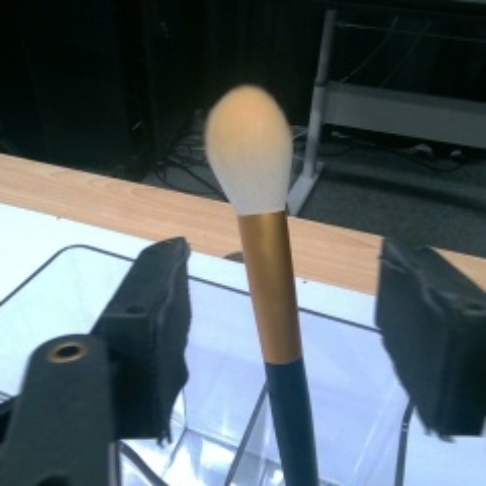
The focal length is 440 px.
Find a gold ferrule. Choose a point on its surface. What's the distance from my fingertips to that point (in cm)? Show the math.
Where the fingertips would meet: pixel (280, 277), depth: about 11.2 cm
Gold ferrule: pixel (264, 227), depth: about 12.7 cm
Forward = object depth - fingertip depth = 12.7 - 11.2 = 1.5 cm
Right of the fingertips: about -0.4 cm
Down from the fingertips: about -1.3 cm
Distance = sqrt(forward^2 + right^2 + down^2) = sqrt(1.5^2 + (-0.4)^2 + (-1.3)^2) = 2.0 cm
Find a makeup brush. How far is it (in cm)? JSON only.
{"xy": [248, 134], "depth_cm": 12.0}
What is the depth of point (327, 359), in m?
0.145
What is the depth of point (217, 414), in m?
0.193
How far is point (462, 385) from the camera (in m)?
0.072
